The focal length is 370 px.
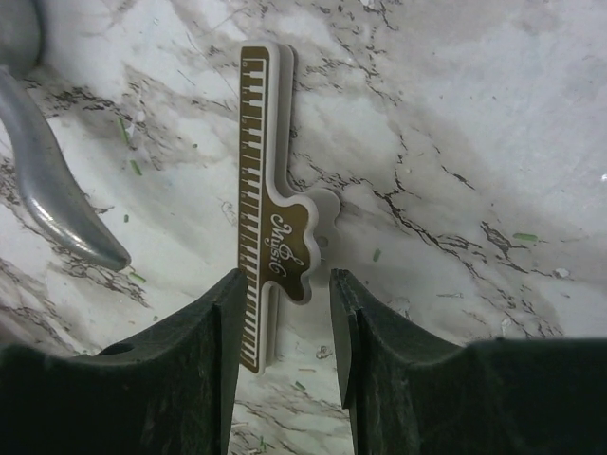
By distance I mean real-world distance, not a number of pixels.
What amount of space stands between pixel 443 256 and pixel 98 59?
0.17 m

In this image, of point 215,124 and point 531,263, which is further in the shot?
point 215,124

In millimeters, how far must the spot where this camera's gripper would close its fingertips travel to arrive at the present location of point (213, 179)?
56

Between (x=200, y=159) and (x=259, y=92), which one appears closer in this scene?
(x=259, y=92)

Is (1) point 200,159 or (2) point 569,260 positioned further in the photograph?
(1) point 200,159

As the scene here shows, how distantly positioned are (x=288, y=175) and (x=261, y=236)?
27 millimetres

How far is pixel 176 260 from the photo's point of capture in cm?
19.0

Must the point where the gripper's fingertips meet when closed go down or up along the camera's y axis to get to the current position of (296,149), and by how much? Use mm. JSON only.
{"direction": "up", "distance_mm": 50}

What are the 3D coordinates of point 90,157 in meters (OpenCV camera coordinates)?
(-0.108, -0.036, 0.186)

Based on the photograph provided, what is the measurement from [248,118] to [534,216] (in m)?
0.11

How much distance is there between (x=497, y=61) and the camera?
11.8 centimetres

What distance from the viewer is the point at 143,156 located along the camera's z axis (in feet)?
0.58

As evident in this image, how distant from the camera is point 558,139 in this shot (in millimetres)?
120

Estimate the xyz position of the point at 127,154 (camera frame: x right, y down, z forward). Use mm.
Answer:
(-85, -36, 178)

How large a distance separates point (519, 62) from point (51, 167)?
170 millimetres

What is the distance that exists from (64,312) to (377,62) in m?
0.23

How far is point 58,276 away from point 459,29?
0.805 ft

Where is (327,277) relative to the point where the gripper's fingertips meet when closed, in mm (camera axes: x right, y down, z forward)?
(17, 3, 15)

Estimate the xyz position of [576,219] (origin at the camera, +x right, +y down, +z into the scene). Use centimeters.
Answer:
(9.2, -0.3, 12.6)

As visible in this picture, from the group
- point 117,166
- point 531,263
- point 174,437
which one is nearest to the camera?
point 174,437

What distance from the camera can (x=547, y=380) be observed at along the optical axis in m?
0.03

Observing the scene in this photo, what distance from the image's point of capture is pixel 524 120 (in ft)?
0.40

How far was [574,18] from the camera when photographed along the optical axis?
0.357ft

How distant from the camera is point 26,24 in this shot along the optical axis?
16.1 centimetres

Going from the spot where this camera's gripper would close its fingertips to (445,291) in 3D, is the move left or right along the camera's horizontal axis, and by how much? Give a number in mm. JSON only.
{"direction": "right", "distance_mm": 63}

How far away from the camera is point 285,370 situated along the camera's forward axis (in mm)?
190

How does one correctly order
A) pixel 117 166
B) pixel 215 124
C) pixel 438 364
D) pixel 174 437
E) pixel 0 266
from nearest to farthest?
pixel 438 364, pixel 174 437, pixel 215 124, pixel 117 166, pixel 0 266
